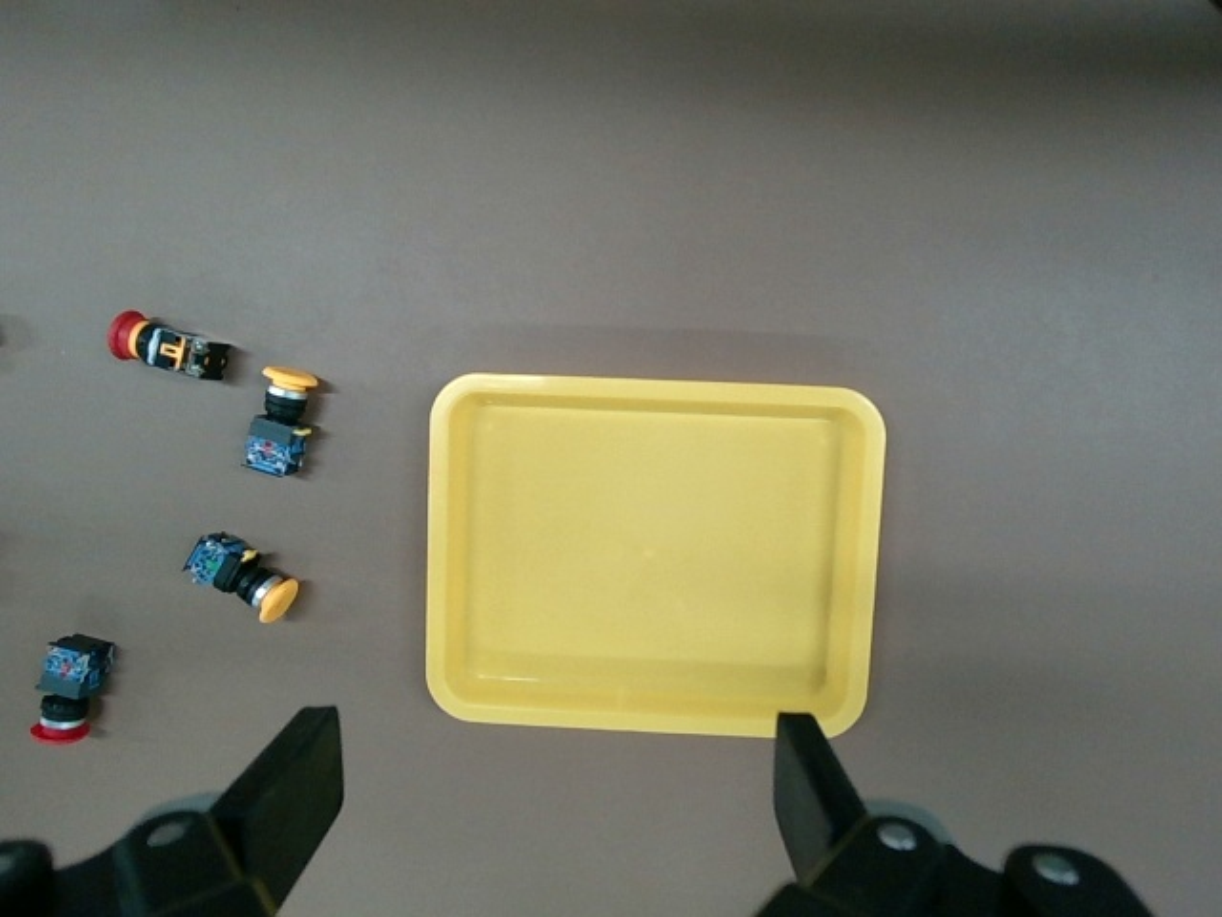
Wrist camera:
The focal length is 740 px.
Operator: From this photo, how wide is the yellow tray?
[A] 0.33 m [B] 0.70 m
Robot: [A]
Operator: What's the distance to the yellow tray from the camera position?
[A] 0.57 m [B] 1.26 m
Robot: [A]
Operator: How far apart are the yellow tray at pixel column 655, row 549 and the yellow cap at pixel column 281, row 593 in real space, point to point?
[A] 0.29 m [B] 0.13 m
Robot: [A]
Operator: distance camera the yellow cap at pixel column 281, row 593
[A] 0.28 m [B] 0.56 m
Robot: [B]
